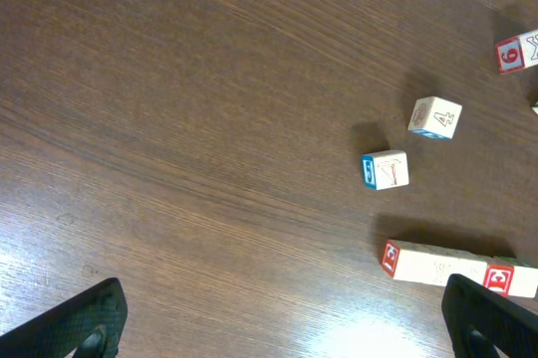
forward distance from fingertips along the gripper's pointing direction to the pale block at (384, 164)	188 millimetres
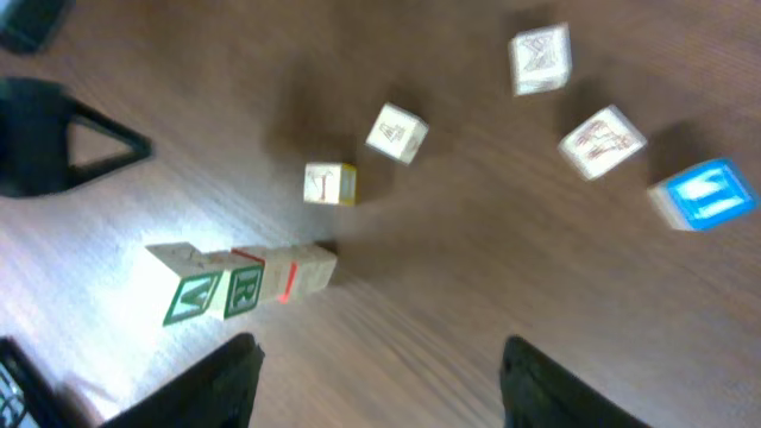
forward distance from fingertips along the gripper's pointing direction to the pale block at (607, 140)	155 millimetres
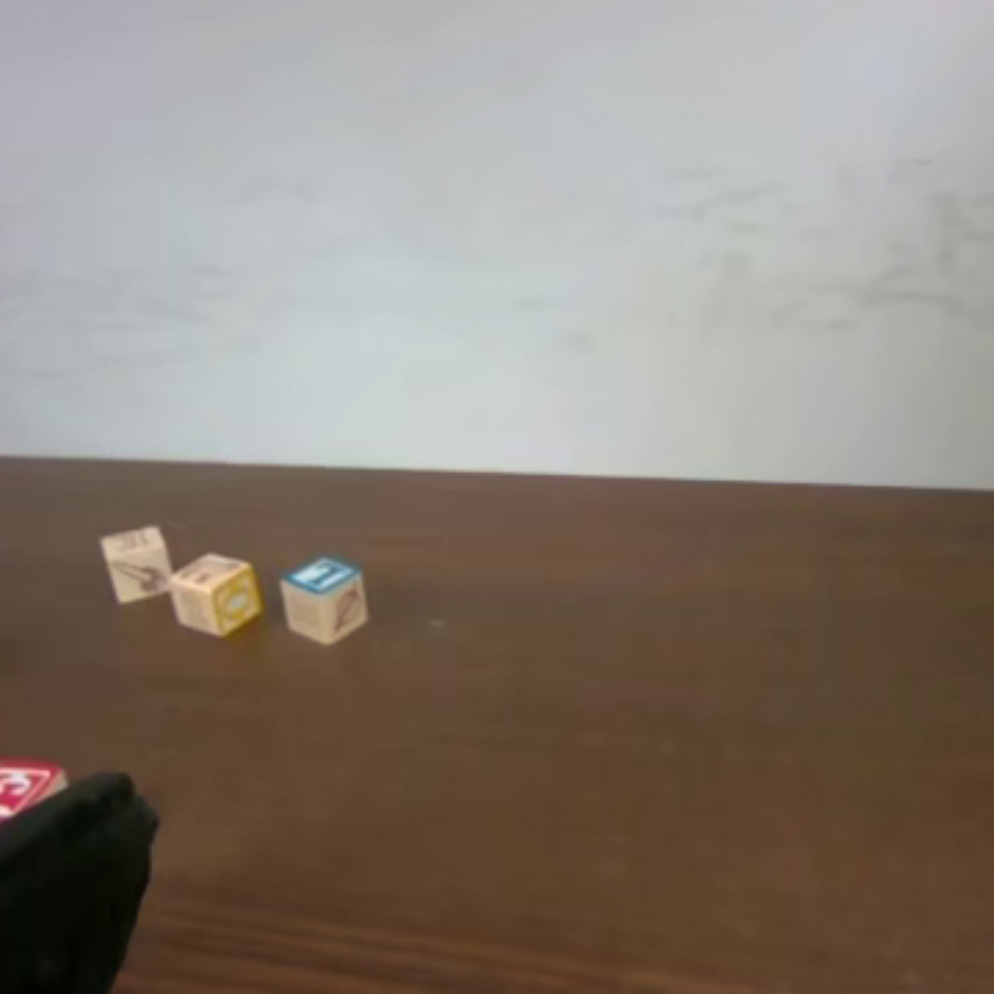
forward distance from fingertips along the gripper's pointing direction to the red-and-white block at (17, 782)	183 millimetres
